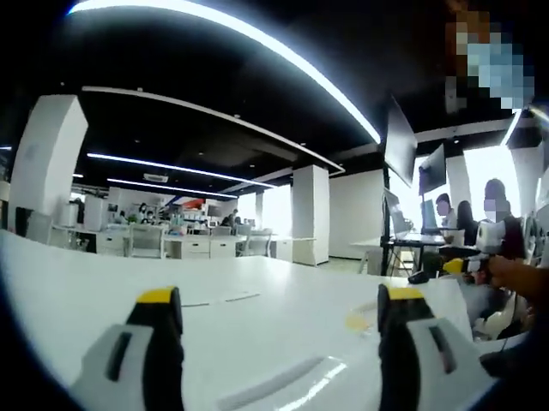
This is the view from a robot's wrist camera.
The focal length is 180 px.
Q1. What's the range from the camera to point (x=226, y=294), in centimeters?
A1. around 48.8 centimeters

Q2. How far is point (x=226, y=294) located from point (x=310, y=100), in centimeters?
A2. around 294.3 centimeters

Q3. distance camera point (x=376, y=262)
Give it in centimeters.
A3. around 218.1 centimeters

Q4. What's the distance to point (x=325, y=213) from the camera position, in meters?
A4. around 4.864 meters

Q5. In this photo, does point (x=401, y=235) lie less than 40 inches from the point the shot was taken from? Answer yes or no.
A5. yes

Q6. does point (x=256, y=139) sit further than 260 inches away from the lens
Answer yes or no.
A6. no

